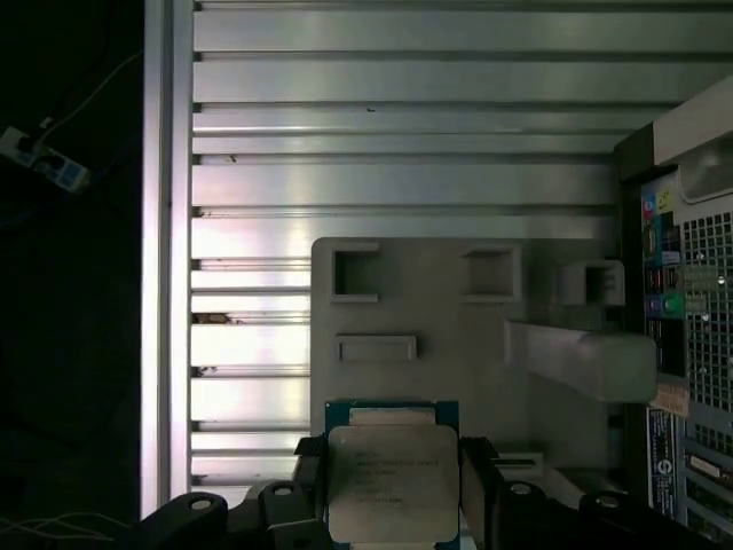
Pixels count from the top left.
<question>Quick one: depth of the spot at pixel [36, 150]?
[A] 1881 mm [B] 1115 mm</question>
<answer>B</answer>
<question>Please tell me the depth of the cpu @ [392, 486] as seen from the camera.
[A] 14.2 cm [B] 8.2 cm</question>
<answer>A</answer>
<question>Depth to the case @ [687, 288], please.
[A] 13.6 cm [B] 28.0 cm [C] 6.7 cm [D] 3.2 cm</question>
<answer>B</answer>
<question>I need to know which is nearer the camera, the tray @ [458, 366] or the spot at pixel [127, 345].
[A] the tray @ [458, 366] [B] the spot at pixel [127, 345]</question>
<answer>A</answer>
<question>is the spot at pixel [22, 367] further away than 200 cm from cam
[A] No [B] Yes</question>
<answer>A</answer>
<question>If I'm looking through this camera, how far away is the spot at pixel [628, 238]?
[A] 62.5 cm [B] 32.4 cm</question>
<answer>B</answer>
